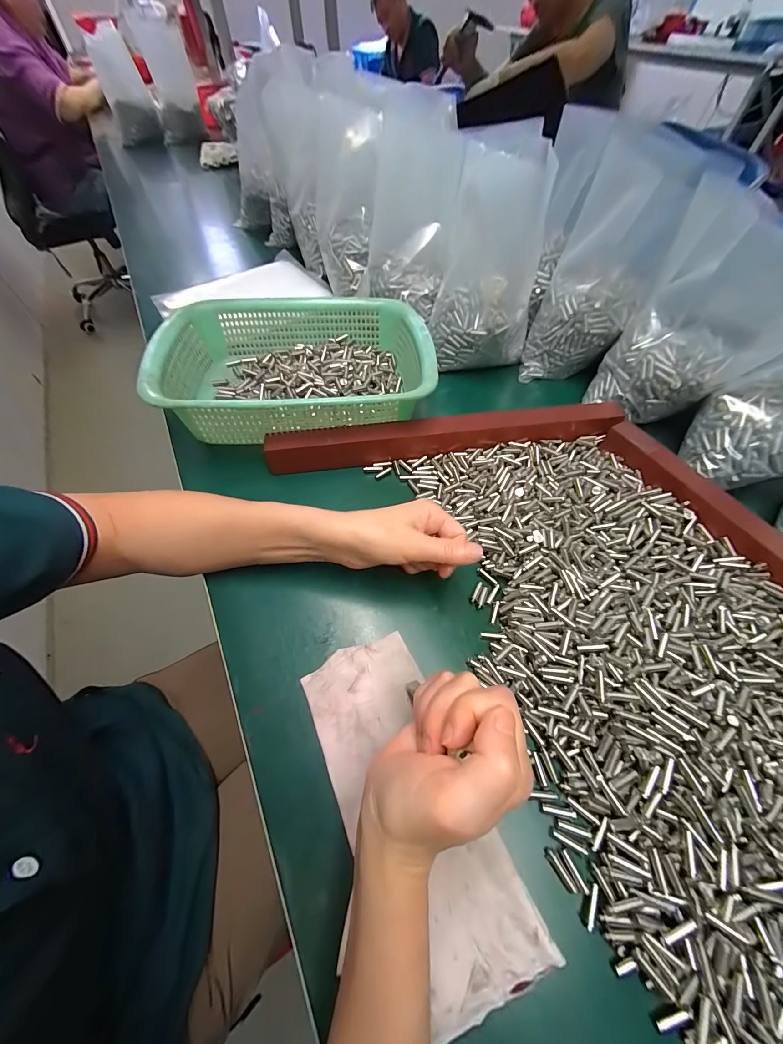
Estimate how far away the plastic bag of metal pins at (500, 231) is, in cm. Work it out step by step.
Opposite edges: (514, 124), (469, 369)
Physical span ≈ 30.7 cm
Apparent span = √((514 - 469)² + (369 - 124)²) = 249 px
Focal length ≈ 350 px
Depth = focal length × physical span / apparent span = 350 × 30.7 / 249 = 43.2 cm
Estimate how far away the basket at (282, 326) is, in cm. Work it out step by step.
Opposite edges: (138, 375), (437, 369)
Physical span ≈ 36.4 cm
Apparent span = √((437 - 138)² + (375 - 369)²) = 299 px
Depth = focal length × physical span / apparent span = 350 × 36.4 / 299 = 42.6 cm
